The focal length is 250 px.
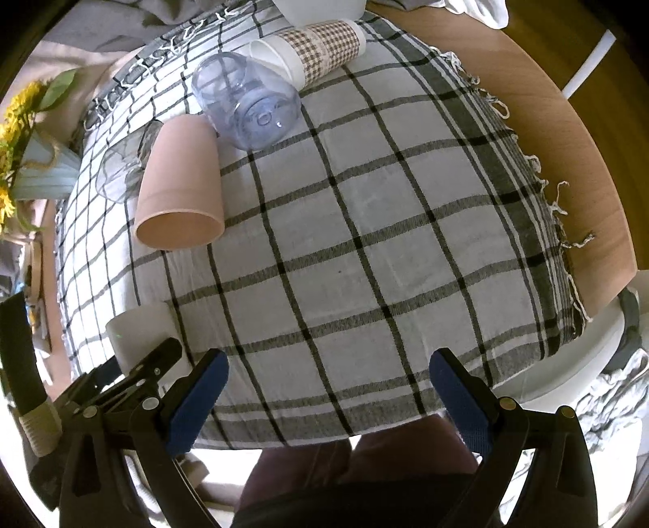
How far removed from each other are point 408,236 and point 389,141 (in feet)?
0.270

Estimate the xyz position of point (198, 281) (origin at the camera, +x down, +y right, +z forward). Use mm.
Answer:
(2, -116, 202)

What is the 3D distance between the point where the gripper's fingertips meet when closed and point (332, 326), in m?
0.052

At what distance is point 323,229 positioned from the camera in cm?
18.6

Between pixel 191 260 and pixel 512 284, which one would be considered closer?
pixel 512 284

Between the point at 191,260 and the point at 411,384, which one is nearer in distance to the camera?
the point at 411,384

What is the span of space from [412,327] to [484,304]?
60 millimetres

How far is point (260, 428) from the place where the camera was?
0.615 ft

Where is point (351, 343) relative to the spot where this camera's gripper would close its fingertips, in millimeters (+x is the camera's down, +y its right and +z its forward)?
(10, 15, 50)

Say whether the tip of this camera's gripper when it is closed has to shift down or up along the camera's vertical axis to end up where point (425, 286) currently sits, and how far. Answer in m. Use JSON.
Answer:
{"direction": "up", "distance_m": 0.031}

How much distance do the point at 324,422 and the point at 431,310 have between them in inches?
4.78

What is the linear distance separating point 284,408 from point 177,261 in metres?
0.166

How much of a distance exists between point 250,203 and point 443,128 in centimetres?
18.0

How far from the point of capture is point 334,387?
0.588 ft

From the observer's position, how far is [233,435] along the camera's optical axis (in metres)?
0.192

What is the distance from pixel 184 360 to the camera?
193mm

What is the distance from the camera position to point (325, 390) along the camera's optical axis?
180 mm

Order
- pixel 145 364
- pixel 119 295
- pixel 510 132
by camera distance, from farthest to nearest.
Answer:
pixel 119 295 > pixel 510 132 > pixel 145 364

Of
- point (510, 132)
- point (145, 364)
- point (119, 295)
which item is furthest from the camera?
point (119, 295)

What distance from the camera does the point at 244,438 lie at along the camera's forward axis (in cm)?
19.0

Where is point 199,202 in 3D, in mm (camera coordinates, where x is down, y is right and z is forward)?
(-52, -87, 147)

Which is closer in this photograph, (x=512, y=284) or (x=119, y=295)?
(x=512, y=284)

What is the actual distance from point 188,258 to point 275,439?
0.181 metres

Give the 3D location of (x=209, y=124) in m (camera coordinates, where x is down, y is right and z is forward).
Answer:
(-0.136, -0.105, 0.171)

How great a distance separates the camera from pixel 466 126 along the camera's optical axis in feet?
0.552

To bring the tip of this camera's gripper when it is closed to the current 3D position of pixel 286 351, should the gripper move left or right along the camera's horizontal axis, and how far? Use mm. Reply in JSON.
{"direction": "left", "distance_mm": 33}

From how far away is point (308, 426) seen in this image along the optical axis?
0.594 feet
